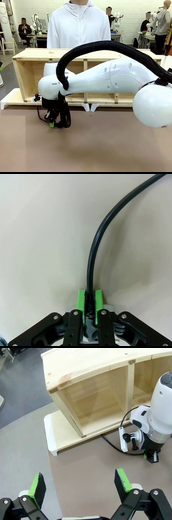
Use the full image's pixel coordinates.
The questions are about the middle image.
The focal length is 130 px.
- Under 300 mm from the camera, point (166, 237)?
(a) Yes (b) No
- (a)
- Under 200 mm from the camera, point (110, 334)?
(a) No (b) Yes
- (b)
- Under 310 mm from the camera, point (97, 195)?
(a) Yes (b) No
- (a)
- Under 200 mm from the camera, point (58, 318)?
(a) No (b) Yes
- (b)
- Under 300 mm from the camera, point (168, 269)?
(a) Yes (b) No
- (a)
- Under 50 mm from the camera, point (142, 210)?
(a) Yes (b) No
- (b)
